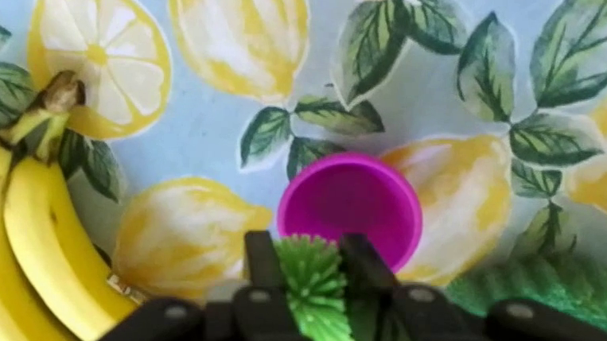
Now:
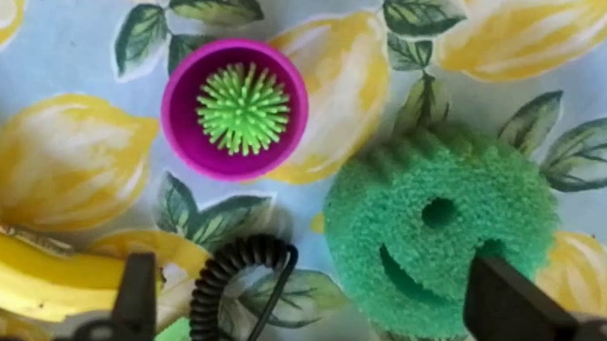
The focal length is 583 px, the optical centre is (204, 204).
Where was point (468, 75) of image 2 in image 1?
[601, 210]
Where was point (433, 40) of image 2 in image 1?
[562, 170]
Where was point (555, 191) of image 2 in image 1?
out of view
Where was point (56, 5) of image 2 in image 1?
[195, 101]
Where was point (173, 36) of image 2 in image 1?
[295, 138]
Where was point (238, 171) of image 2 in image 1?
hidden
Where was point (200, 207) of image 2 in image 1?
hidden
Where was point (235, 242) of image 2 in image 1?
hidden
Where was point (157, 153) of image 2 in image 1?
hidden
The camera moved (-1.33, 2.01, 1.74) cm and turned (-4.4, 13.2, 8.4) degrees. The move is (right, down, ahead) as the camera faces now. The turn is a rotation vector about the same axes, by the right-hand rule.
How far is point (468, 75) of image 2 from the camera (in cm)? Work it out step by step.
In image 1: (601, 210)
Lens distortion: small
Corrected for the turn = (601, 210) rotated by (4.4, -13.2, -8.4) degrees = (424, 124)
Disparity in y = 124 - 75 = 49 px
Pixels from centre = 124 - 204 = -80 px
Depth = (focal length * move down - pixels from centre * move ahead) / disparity = (583 * 2.01 - (-80) * 1.74) / 49 = (1171.83 - (-139.2)) / 49 = 1311.03 / 49 = 26.8 cm
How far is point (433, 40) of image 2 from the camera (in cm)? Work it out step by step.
In image 1: (562, 170)
Lens distortion: small
Corrected for the turn = (562, 170) rotated by (4.4, -13.2, -8.4) degrees = (390, 92)
Disparity in y = 92 - 40 = 52 px
Pixels from centre = 92 - 204 = -112 px
Depth = (focal length * move down - pixels from centre * move ahead) / disparity = (583 * 2.01 - (-112) * 1.74) / 52 = (1171.83 - (-194.88)) / 52 = 1366.71 / 52 = 26.3 cm
